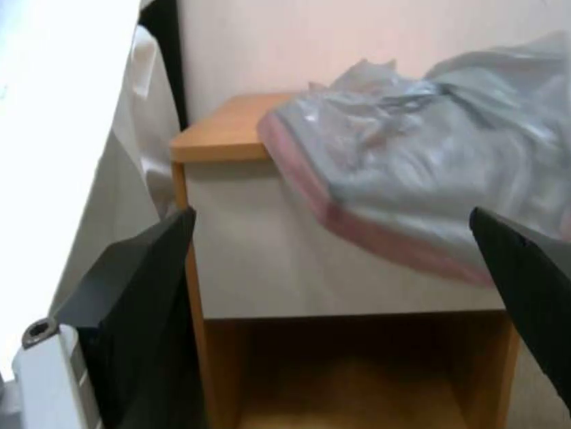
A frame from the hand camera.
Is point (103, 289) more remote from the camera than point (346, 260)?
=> no
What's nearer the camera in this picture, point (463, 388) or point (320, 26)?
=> point (463, 388)
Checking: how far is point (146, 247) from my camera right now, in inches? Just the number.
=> 3.7
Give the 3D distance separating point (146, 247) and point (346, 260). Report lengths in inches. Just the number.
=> 10.9
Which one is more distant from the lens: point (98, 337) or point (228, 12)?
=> point (228, 12)
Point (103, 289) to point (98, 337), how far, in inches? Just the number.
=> 0.5
